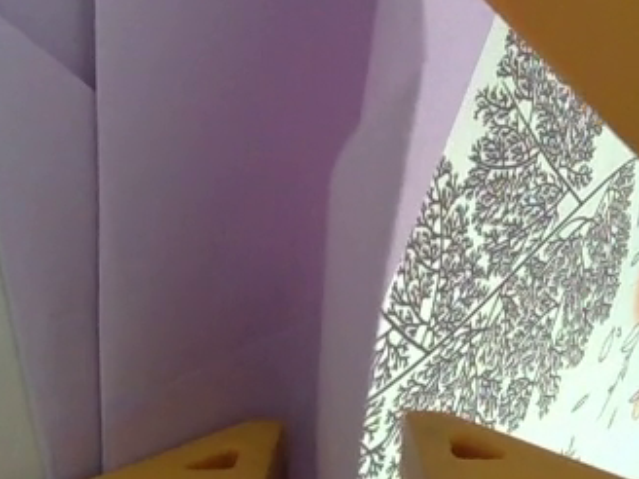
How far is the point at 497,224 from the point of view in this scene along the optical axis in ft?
0.43

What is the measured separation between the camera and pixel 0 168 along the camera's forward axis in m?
0.07

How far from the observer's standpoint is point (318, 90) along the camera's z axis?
3.27 inches

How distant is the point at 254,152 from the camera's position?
3.17 inches

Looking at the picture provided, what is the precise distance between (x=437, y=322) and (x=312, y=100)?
0.176 feet

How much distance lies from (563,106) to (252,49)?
80mm

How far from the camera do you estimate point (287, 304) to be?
9.1 centimetres

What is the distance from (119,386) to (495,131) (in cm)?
7.2

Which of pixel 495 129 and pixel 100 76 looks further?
pixel 495 129

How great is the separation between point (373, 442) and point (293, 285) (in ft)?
0.13

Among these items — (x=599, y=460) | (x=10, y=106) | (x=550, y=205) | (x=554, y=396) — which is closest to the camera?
(x=10, y=106)

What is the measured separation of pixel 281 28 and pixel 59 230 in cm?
3.0

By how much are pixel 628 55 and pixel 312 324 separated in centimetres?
5.6

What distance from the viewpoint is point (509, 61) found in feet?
0.39

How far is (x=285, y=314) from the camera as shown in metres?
0.09

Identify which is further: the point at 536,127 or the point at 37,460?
the point at 536,127

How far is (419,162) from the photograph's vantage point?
108 mm

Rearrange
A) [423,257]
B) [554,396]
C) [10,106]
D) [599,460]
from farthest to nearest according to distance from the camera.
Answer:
[599,460] → [554,396] → [423,257] → [10,106]

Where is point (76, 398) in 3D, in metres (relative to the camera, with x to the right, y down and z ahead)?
(-0.024, 0.016, 0.078)

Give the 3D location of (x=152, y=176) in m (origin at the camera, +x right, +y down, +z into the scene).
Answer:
(-0.016, -0.006, 0.074)

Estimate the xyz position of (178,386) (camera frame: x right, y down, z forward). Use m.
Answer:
(-0.015, 0.016, 0.085)

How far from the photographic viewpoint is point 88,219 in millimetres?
72

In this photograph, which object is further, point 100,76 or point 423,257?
point 423,257
